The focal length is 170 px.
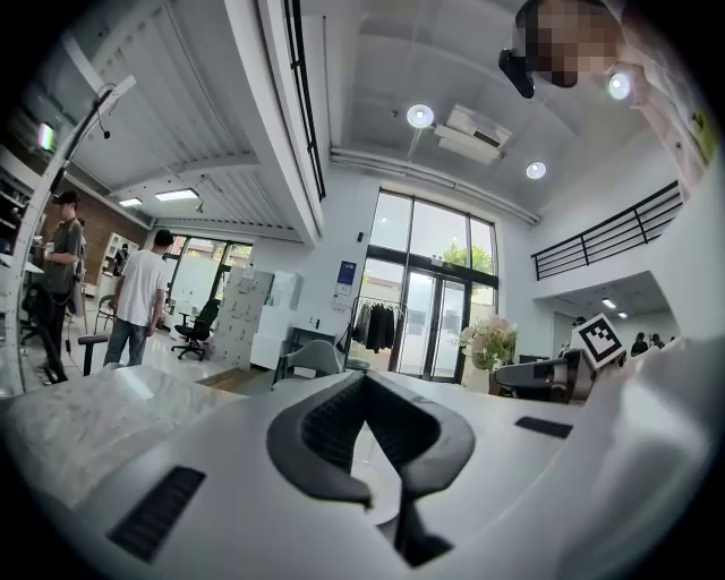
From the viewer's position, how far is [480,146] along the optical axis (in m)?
2.571

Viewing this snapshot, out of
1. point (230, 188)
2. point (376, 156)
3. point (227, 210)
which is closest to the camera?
point (230, 188)

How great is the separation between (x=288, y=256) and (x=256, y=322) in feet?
4.692

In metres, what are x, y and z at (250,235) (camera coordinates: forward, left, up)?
(3.336, 2.482, 1.234)

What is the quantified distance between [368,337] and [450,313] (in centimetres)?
211.7

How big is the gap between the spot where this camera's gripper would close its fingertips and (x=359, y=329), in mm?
3032

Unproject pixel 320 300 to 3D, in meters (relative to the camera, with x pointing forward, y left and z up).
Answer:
(3.176, 0.804, -0.195)

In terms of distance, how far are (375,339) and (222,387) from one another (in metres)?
2.393

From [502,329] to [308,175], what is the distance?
8.118 feet

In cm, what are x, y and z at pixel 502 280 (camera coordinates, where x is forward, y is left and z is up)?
(374.6, -362.1, 26.2)

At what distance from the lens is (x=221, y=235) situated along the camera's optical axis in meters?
3.319

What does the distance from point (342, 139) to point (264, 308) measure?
417.5cm

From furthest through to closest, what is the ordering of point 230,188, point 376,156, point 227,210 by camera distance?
point 376,156
point 227,210
point 230,188

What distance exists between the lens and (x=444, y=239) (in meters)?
4.050

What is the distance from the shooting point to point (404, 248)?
3.850 meters

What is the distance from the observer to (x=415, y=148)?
11.921ft

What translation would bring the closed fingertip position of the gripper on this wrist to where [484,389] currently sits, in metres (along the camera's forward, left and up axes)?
(0.294, -0.350, -0.238)

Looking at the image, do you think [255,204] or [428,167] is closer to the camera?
[255,204]

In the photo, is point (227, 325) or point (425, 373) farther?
point (425, 373)

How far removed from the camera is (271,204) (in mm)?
2522

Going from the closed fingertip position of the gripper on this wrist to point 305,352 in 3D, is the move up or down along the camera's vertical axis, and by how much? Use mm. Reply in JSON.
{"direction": "down", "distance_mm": 517}

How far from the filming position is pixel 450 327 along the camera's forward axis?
144.69 inches

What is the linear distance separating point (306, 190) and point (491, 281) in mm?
4673

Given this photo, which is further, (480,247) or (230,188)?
(480,247)

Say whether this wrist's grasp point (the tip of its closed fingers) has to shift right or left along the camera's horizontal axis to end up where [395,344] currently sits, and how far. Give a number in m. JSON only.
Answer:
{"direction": "right", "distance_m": 0.684}

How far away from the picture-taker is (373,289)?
359.3cm

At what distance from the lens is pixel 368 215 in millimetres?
3654
